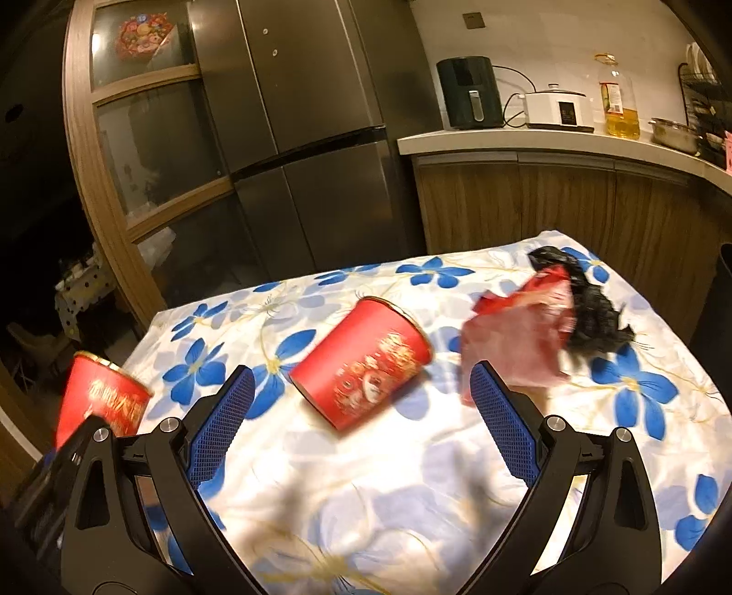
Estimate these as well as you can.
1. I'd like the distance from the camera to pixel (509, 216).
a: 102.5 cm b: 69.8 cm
b
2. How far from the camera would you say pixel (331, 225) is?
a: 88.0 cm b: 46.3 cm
a
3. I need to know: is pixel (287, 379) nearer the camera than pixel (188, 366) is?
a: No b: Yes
b
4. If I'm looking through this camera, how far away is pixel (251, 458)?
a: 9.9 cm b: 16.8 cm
b
